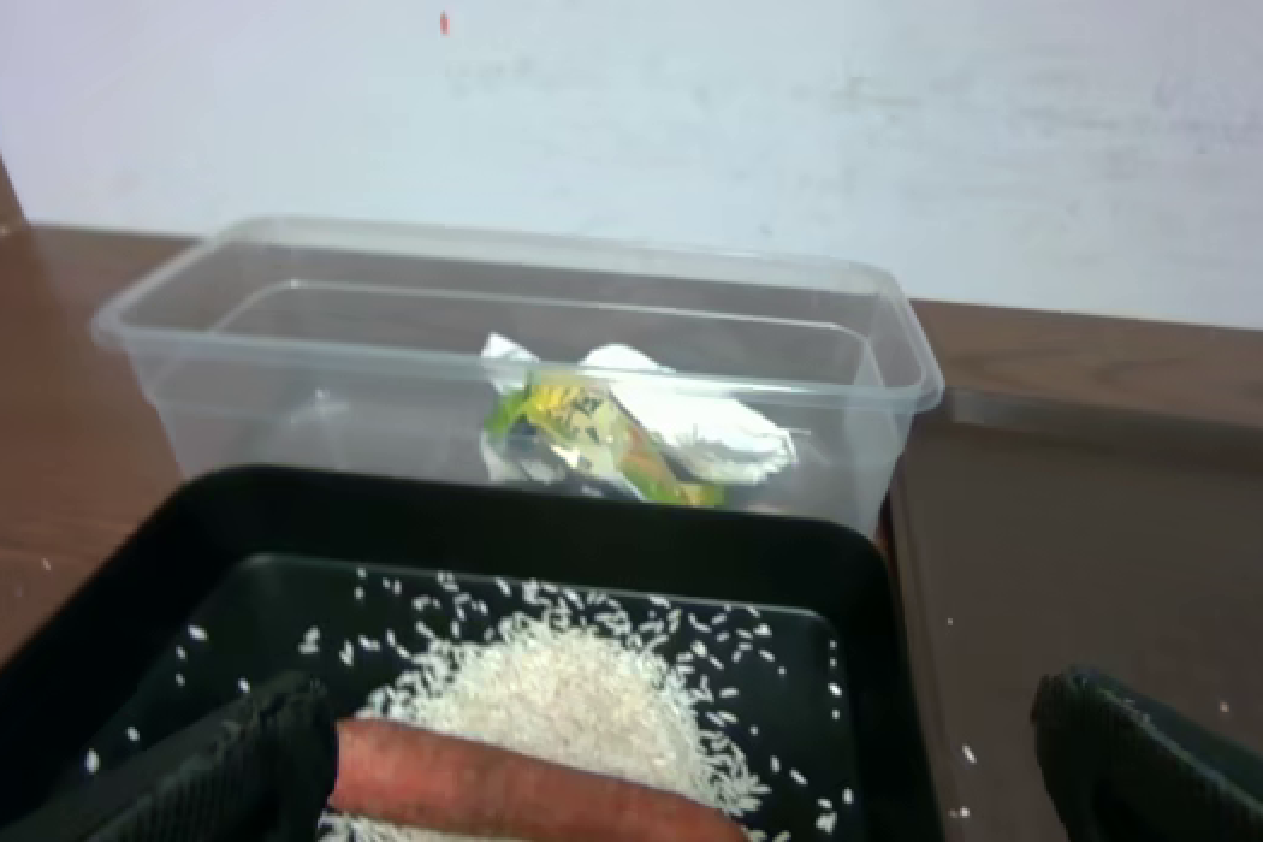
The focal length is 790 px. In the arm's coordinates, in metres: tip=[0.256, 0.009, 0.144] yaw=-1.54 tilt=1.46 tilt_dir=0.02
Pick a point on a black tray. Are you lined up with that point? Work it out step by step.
Black tray: pixel (251, 549)
Going straight down, the gripper lands: below the image
Offset right in the image: about -0.164 m
Offset up in the image: about 0.181 m
Image right, in the arm's axes = (cos(yaw), sin(yaw)) = (cos(-1.54), sin(-1.54)) = (0.031, -1.000)
Image up, in the arm's axes = (-sin(yaw), cos(yaw)) = (1.000, 0.031)
Move = offset right * image right + offset up * image up = -0.164 * (0.031, -1.000) + 0.181 * (1.000, 0.031) = (0.176, 0.170) m
Goal = tip + move = (0.256, 0.009) + (0.176, 0.170) = (0.432, 0.179) m
Distance to move = sqrt(0.176^2 + 0.170^2) = 0.245 m
Lined up (within 0.02 m)? 0.245 >= 0.02, so no
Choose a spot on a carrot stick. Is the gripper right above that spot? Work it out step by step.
Carrot stick: pixel (443, 783)
Going straight down, the gripper lands: below the image
Offset right in the image: about -0.055 m
Offset up in the image: about 0.071 m
Image right, in the arm's axes = (cos(yaw), sin(yaw)) = (cos(-1.54), sin(-1.54)) = (0.031, -1.000)
Image up, in the arm's axes = (-sin(yaw), cos(yaw)) = (1.000, 0.031)
Move = offset right * image right + offset up * image up = -0.055 * (0.031, -1.000) + 0.071 * (1.000, 0.031) = (0.069, 0.057) m
Goal = tip + move = (0.256, 0.009) + (0.069, 0.057) = (0.325, 0.066) m
Distance to move = sqrt(0.069^2 + 0.057^2) = 0.089 m
Lined up (within 0.02 m)? 0.089 >= 0.02, so no
